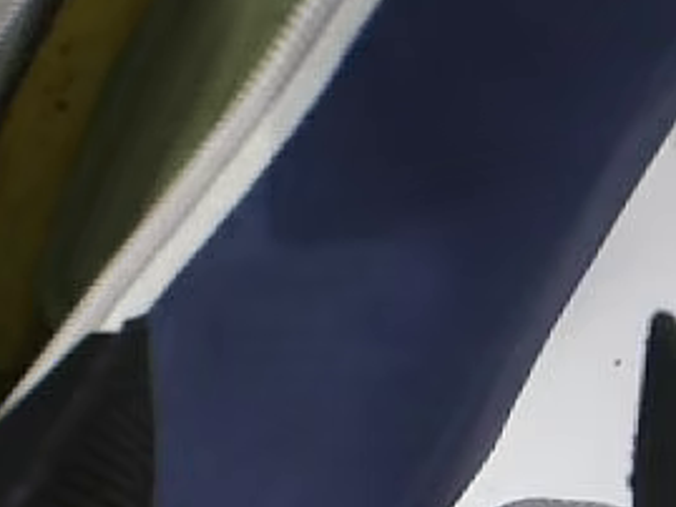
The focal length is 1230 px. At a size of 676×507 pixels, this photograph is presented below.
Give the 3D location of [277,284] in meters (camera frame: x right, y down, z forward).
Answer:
(-0.008, 0.004, 0.163)

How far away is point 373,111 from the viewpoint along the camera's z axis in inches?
6.16

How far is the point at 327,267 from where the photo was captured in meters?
0.164

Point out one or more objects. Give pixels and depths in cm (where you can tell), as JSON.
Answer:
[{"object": "banana", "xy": [51, 136]}, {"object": "bag", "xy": [496, 23], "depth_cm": 15.5}, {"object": "pale green lunch box", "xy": [219, 11]}]

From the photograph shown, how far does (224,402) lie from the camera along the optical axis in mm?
168

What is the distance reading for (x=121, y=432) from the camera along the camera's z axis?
110 mm

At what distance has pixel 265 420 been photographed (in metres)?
0.171

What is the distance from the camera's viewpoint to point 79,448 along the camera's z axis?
9.8cm

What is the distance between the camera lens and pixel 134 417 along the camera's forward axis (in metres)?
0.114

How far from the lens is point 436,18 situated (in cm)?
15.4

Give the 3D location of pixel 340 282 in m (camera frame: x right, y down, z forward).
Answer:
(0.000, 0.004, 0.165)
